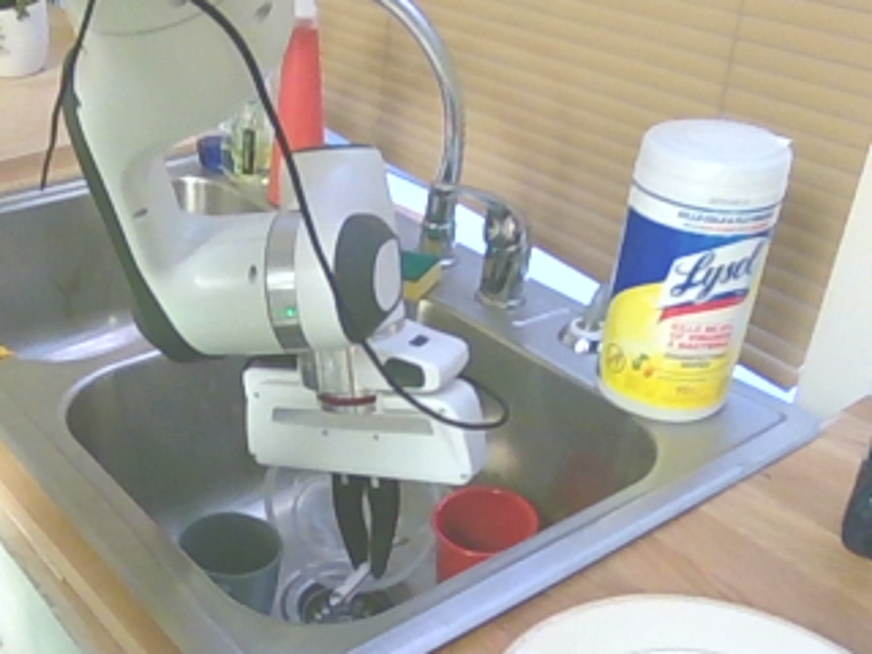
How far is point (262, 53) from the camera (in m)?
0.510
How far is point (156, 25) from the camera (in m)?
0.481
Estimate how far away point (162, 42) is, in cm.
48.7
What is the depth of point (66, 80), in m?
0.569
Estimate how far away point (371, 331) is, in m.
0.707
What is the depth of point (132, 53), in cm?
49.7
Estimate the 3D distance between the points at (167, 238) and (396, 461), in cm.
26.0
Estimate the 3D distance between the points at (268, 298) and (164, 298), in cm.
7.1
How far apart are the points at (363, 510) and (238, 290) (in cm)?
25.9
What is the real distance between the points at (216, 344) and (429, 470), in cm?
20.2
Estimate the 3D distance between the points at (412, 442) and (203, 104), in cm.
35.8
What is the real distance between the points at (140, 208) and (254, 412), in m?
0.271
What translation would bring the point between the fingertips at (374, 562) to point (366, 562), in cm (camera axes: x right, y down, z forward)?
-0.8, -0.1, -1.0
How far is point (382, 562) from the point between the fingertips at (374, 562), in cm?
1.5
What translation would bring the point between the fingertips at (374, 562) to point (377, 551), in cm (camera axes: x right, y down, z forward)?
0.1, -1.1, -2.0
